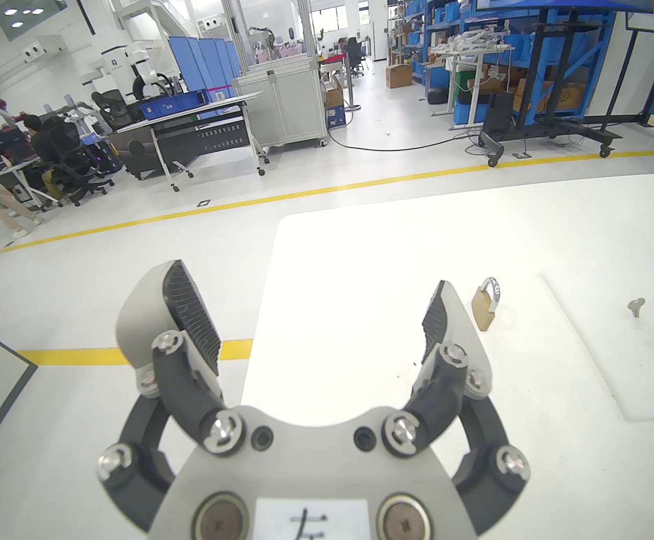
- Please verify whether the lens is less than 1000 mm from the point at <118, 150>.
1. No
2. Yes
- 1.
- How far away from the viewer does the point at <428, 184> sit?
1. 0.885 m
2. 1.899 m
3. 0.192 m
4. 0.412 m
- 2.
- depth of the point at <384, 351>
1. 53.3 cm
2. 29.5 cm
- 2.
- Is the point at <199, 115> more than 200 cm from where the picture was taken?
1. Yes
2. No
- 1.
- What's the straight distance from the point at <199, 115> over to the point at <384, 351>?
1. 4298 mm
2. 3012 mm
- 2.
